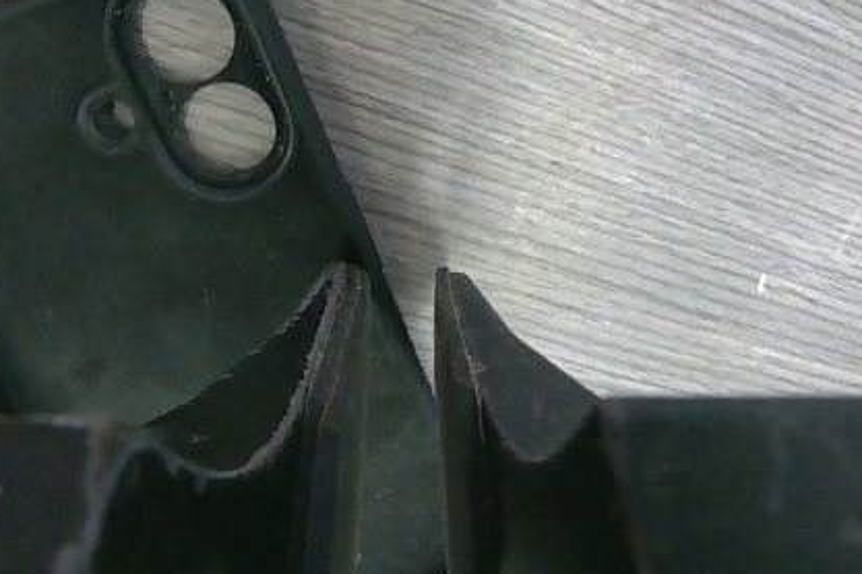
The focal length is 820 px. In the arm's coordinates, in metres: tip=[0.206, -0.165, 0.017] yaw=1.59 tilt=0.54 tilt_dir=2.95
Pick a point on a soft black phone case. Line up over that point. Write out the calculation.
Soft black phone case: at (81, 271)
Spot straight below the gripper: (395, 278)
Error right in the picture ≈ -0.057 m
Error up in the picture ≈ 0.005 m
Picture right, in the arm's axes = (cos(yaw), sin(yaw)) = (cos(1.59), sin(1.59)) = (-0.019, 1.000)
Picture up, in the arm's axes = (-sin(yaw), cos(yaw)) = (-1.000, -0.019)
Move = error right · picture right + error up · picture up = -0.057 · (-0.019, 1.000) + 0.005 · (-1.000, -0.019) = (-0.004, -0.057) m
Target = tip + move = (0.206, -0.165) + (-0.004, -0.057) = (0.202, -0.222) m
Distance to move = √((-0.004)² + (-0.057)²) = 0.057 m
Lined up already (within 0.02 m)? 0.057 ≥ 0.02, so no
